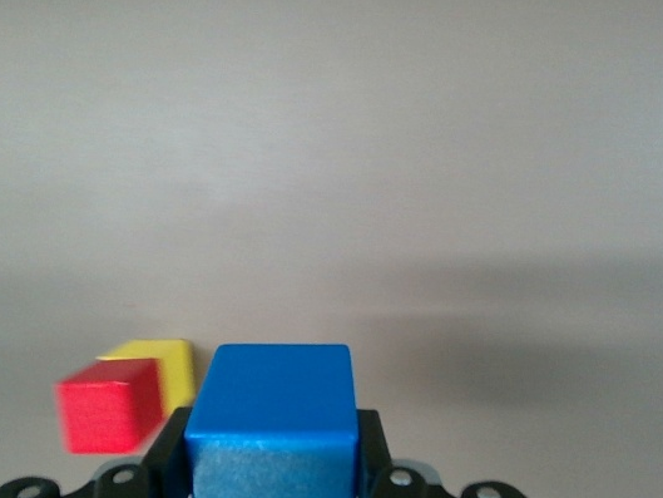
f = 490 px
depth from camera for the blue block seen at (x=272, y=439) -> 13.0 cm
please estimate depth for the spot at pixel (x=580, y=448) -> 36.8 cm
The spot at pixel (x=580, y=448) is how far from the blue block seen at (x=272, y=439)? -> 32.9 cm
